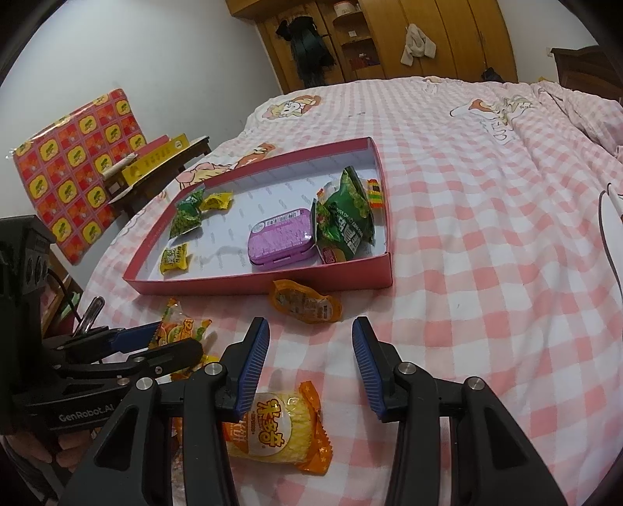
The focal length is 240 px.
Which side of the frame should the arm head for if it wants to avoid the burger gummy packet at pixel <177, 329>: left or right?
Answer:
right
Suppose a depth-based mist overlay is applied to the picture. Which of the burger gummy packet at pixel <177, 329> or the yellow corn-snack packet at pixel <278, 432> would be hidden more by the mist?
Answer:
the burger gummy packet
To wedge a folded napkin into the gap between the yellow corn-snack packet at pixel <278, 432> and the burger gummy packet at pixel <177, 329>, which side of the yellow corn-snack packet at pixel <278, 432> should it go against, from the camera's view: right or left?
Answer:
left
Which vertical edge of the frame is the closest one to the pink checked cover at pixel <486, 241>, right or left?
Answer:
right
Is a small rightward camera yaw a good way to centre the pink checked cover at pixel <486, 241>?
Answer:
yes
